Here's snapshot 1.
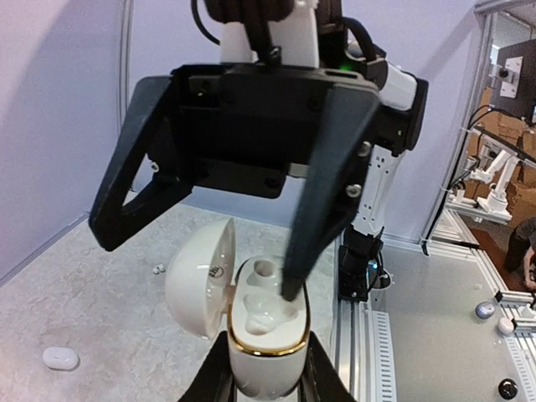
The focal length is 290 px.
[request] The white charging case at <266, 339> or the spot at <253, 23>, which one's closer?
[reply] The white charging case at <266, 339>.
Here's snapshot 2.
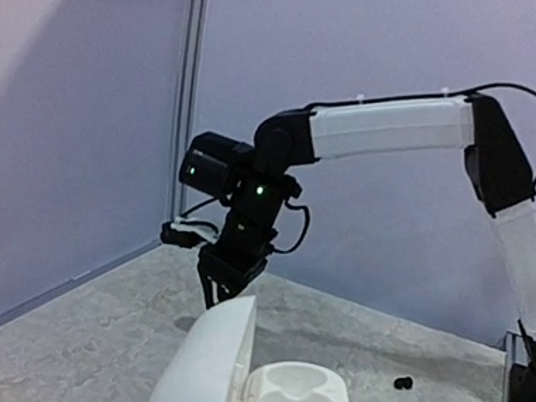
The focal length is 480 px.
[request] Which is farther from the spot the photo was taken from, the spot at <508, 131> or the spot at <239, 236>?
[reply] The spot at <239, 236>.
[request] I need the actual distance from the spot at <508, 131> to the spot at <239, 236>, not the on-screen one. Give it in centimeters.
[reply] 32.9 centimeters.
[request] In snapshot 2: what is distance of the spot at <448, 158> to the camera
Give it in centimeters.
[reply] 78.1 centimeters.
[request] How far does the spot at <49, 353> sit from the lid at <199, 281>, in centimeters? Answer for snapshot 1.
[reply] 49.0 centimeters.
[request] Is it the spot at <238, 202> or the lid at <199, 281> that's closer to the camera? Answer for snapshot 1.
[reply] The lid at <199, 281>.
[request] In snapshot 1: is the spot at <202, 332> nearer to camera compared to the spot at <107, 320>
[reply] Yep.
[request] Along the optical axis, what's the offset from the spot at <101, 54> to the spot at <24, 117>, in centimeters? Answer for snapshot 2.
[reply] -10.5 centimeters.
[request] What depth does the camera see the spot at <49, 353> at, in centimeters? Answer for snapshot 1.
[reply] 33.0 centimeters.
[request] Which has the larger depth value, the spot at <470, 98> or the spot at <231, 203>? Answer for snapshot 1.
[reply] The spot at <231, 203>.
